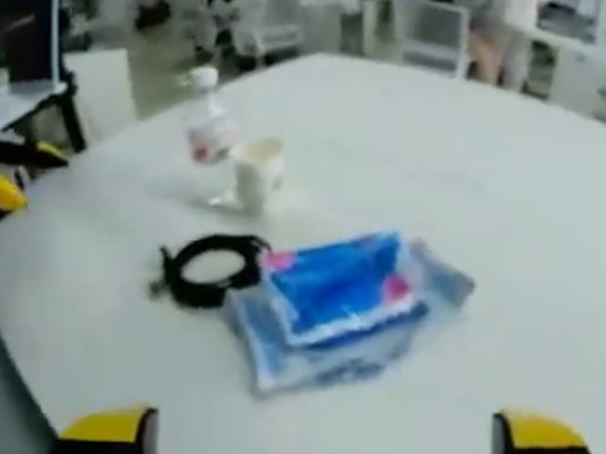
1. Distance of the blue packet at column 341, row 298 from the lens? Tell me briefly.
33.0 cm or so.
2. Camera-to-spot at pixel column 511, row 165 range? Tell me briefly.
Roughly 56.4 cm.
3. Distance of the spot at pixel column 343, row 325 from the lens? Tell me briefly.
About 31.2 cm from the camera.
4. Estimate depth: the spot at pixel column 42, row 101. Tell me briefly.
That's 58.8 cm.
5. Distance of the spot at pixel column 178, row 370 from the lens? Answer in a sentence.
The spot at pixel column 178, row 370 sits about 30.2 cm away.
6. Tell me the distance from the viewpoint to the spot at pixel column 581, row 291. Tell me briefly.
It's 34.0 cm away.
7. If you stretched a string from the blue packet at column 341, row 298 straight to the spot at pixel column 343, row 325, how long would it be? Tell me briefly.
Approximately 2.7 cm.
8. depth from camera for the spot at pixel column 605, row 341
Tell me briefly.
I'd estimate 28.4 cm.
